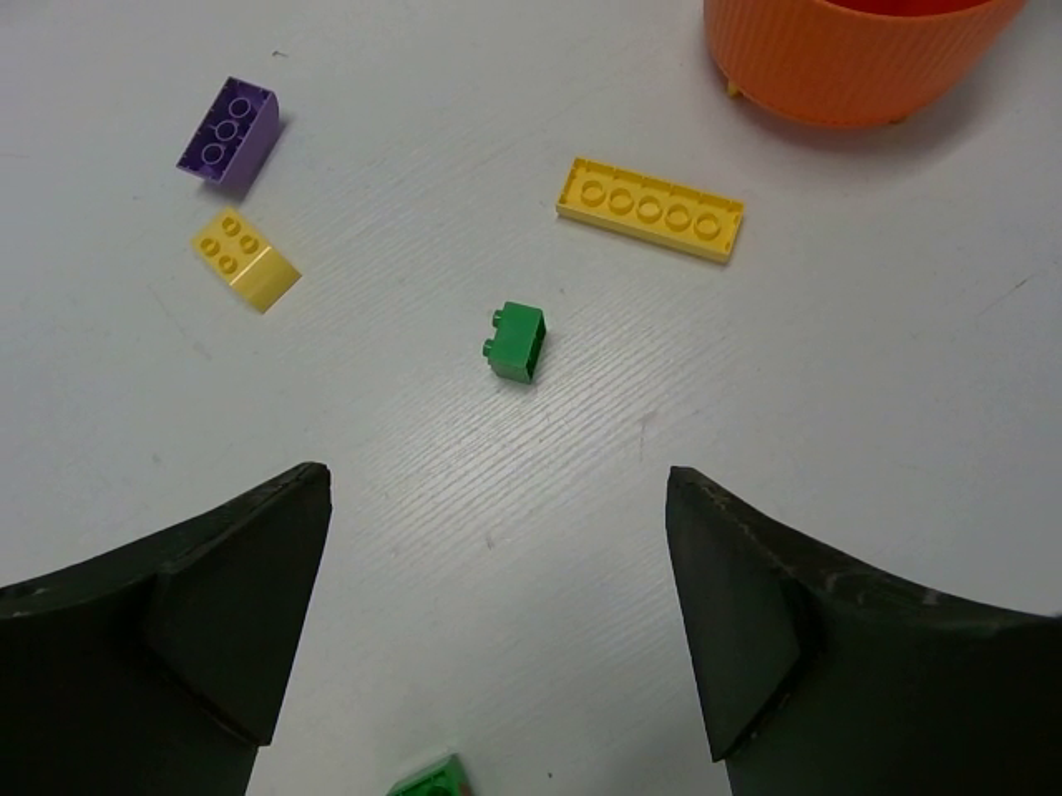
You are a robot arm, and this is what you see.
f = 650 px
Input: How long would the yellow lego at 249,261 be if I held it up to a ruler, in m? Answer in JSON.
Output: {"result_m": 0.056}
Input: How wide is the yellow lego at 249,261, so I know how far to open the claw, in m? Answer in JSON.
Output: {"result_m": 0.032}
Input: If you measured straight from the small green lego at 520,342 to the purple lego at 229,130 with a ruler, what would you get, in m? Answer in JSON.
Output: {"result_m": 0.223}
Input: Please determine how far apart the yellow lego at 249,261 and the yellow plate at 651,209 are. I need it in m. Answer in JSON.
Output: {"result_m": 0.221}
